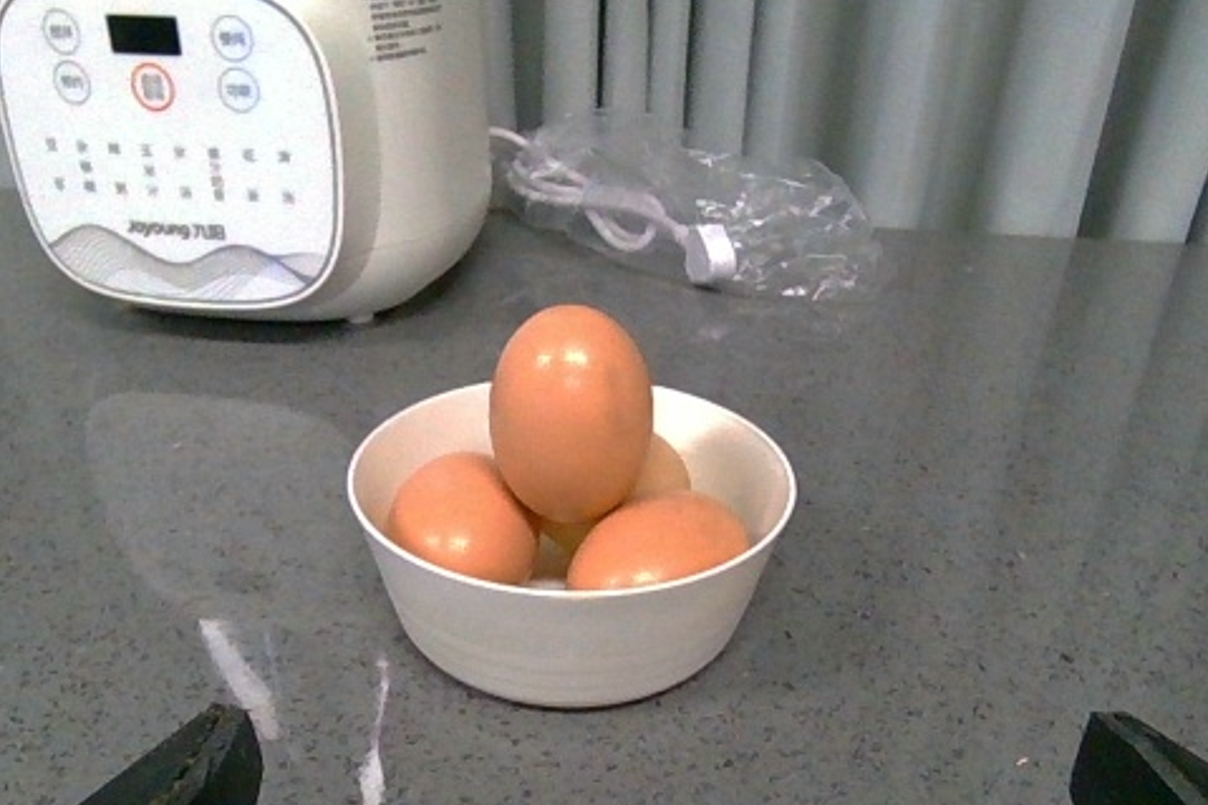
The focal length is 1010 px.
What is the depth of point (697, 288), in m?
0.554
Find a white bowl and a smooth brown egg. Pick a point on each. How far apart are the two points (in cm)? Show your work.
White bowl: pixel (533, 644), depth ≈ 23.4 cm
Smooth brown egg: pixel (674, 536), depth ≈ 25.0 cm
Offset in the image plane ≈ 4.2 cm
Depth offset = 25.0 − 23.4 = 1.6 cm
Straight-line distance = √(offset in the image plane² + depth offset²) = √(4.2² + 1.6²) = 4.5 cm
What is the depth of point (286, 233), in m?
0.422
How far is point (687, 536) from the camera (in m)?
0.250
